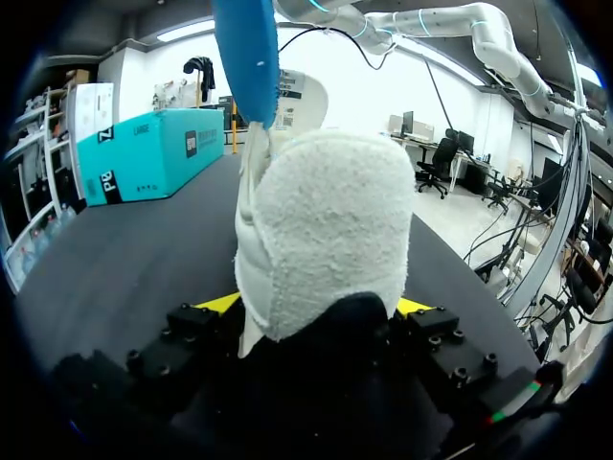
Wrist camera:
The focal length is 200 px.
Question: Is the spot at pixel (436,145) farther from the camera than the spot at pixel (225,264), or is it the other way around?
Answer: the spot at pixel (436,145)

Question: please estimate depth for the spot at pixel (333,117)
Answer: 2.84 m

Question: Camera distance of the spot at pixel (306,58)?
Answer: 2.27 m

